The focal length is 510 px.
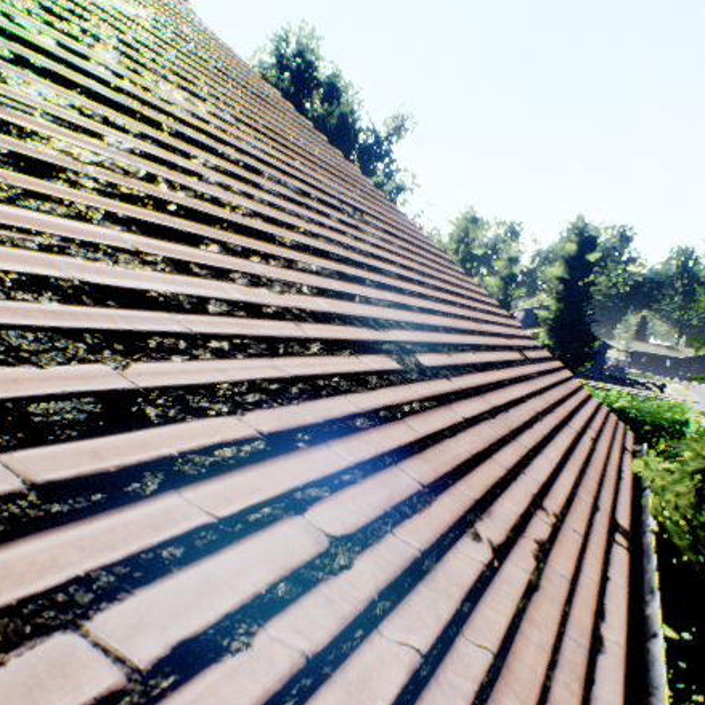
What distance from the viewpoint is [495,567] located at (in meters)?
2.01

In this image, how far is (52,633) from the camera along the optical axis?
848 mm

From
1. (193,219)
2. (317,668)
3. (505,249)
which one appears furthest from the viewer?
(505,249)

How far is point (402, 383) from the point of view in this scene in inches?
107

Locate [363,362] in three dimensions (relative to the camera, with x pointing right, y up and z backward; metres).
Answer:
(0.06, -0.05, -2.54)

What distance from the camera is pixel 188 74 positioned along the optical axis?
3995 mm

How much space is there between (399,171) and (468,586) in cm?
5716

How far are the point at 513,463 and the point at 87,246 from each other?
2493mm

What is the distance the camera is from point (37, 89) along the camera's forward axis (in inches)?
85.8

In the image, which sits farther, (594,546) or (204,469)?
(594,546)

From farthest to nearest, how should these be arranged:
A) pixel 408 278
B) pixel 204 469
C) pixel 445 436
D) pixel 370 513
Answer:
pixel 408 278
pixel 445 436
pixel 370 513
pixel 204 469

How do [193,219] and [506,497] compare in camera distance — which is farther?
[506,497]

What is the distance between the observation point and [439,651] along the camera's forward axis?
4.73ft

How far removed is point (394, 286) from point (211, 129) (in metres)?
1.62

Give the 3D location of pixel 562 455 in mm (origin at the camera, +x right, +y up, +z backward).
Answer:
(1722, -844, -4054)

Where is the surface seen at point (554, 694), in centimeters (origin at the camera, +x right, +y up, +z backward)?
(71, -119, -168)

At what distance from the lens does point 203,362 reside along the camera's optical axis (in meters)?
1.65

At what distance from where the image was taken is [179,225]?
7.22ft

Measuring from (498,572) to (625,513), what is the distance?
286cm

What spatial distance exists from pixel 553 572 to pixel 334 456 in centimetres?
137

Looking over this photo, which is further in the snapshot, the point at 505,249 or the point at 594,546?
the point at 505,249

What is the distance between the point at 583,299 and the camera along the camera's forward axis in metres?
47.0

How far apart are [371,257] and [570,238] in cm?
4892
